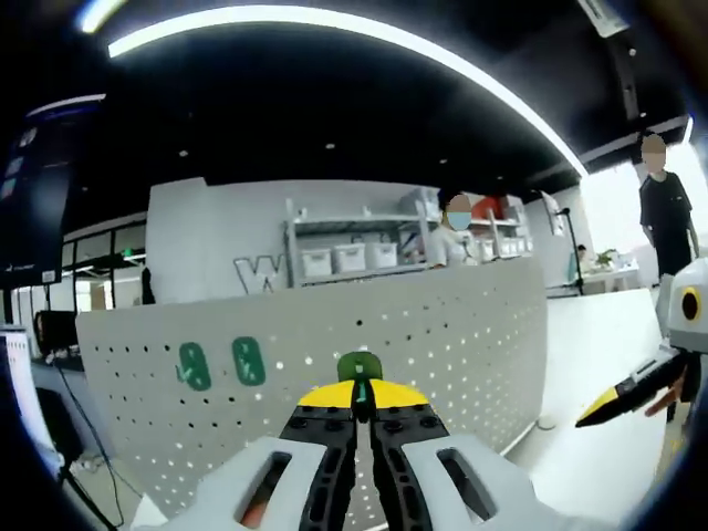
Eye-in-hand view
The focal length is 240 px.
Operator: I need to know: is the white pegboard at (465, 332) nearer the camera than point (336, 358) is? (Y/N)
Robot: N
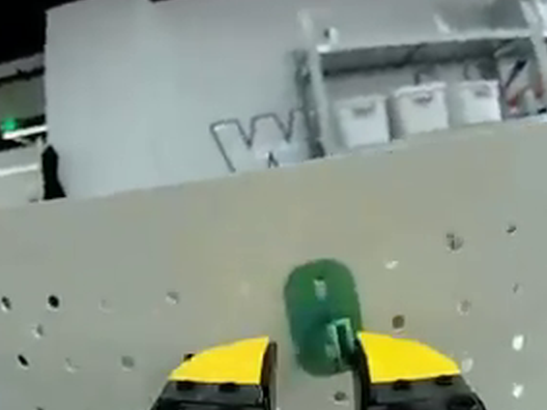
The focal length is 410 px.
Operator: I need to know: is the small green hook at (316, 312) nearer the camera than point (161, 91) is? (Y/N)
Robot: Y
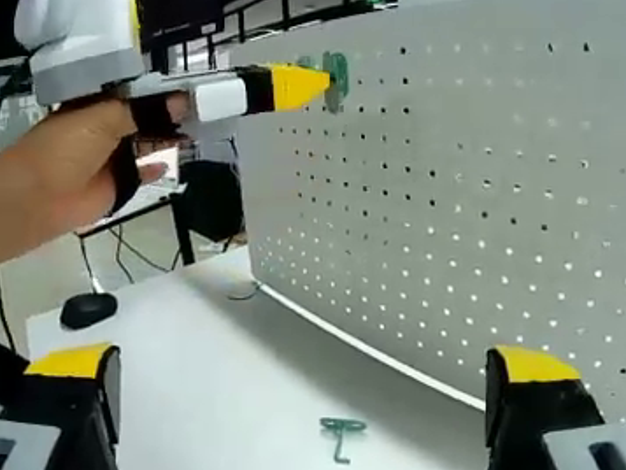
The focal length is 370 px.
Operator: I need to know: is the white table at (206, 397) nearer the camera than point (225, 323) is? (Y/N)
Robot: Y
